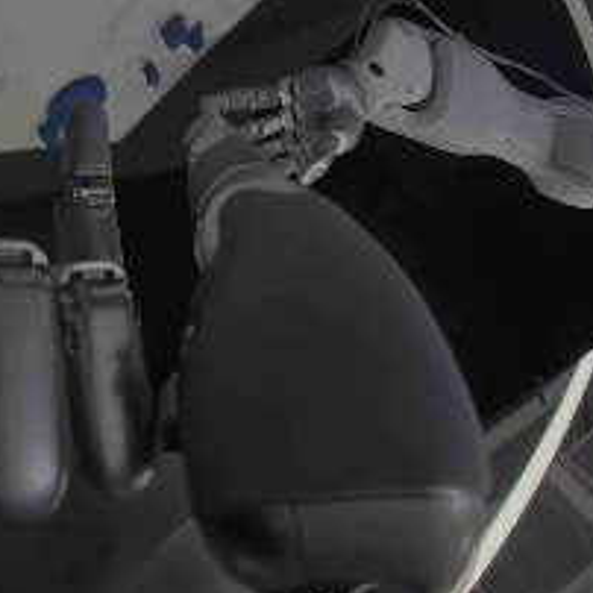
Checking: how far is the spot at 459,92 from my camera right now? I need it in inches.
I'd say 18.6 inches.
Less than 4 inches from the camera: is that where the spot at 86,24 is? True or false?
False.
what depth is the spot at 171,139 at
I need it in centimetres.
Roughly 57.2 centimetres.
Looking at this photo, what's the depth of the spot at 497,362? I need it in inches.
That's 54.2 inches.
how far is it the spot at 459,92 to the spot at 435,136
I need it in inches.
Looks like 2.1 inches.
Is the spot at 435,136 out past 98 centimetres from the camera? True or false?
False.
